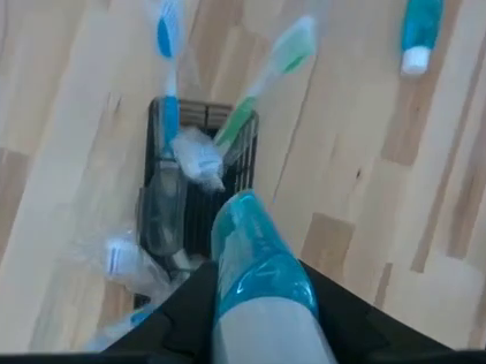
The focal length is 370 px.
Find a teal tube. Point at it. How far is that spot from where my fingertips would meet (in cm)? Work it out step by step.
Where the fingertips would meet: pixel (254, 276), depth ≈ 11.0 cm
Teal tube: pixel (423, 16), depth ≈ 36.4 cm
Forward = object depth − fingertip depth = 36.4 − 11.0 = 25.4 cm
Right of the fingertips ≈ 19.0 cm
Down from the fingertips ≈ -21.0 cm
Distance = √(forward² + right² + down²) = √(25.4² + 19.0² + (-21.0)²) = 38.0 cm
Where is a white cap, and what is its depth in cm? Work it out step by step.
Pixel: (416, 58)
Edge pixels: (413, 75), (418, 47)
Span in the image = √((418 − 413)² + (75 − 47)²) = 28 px
Actual span ≈ 2.6 cm
Distance from the camera = focal length × actual span ÷ span in the image = 370 × 2.6 ÷ 28 = 34.4 cm
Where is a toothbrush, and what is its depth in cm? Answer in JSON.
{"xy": [282, 55], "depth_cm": 36.0}
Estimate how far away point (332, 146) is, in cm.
37.0
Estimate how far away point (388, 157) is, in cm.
38.0
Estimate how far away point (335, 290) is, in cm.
8.4
